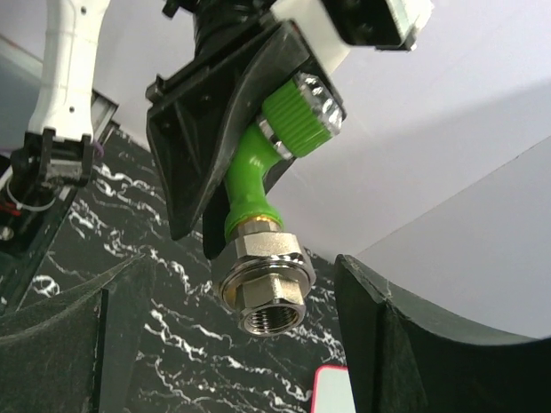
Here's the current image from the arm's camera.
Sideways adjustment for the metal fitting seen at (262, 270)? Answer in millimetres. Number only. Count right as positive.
+8
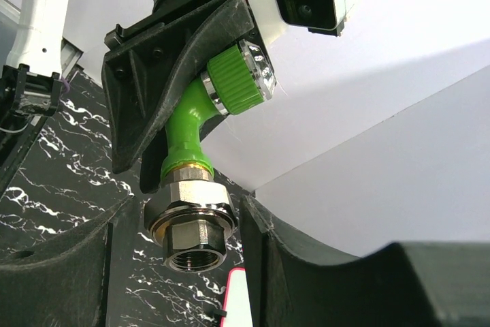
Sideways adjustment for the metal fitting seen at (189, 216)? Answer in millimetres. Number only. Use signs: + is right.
+2
